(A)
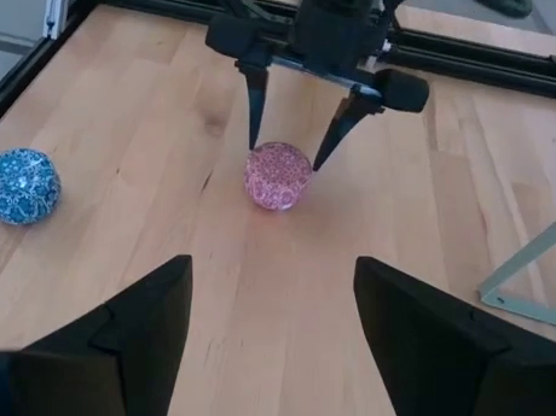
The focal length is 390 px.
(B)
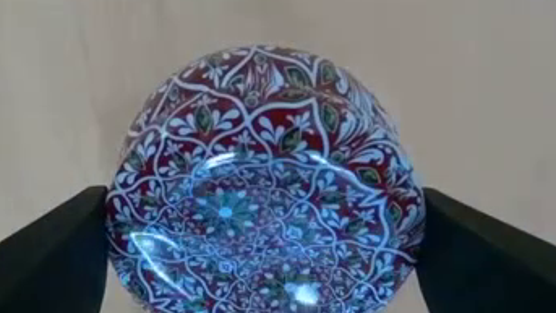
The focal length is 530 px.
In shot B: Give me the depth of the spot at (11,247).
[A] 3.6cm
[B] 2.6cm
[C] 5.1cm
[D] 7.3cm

D

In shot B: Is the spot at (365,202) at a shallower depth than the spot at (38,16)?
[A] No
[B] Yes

B

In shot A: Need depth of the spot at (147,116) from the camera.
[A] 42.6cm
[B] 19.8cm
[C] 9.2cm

A

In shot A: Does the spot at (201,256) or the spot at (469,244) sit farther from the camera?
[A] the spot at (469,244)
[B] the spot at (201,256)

A

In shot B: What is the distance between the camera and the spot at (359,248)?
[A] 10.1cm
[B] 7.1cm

A

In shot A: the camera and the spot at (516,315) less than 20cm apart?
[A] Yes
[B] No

B

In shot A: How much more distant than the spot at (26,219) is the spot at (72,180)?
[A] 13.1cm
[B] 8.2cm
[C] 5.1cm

C

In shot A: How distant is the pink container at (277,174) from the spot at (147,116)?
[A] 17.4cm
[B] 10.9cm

A

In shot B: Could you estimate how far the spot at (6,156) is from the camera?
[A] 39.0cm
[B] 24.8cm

B

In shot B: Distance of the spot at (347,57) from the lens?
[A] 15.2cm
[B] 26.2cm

B

